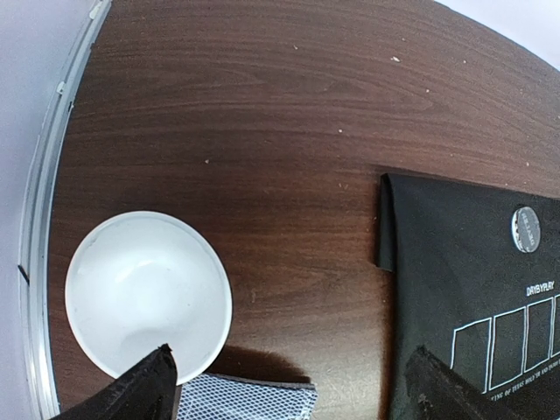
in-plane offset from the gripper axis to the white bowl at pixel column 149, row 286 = 11.1 centimetres left, then 4.9 centimetres down
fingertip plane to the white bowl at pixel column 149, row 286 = 10.2 centimetres
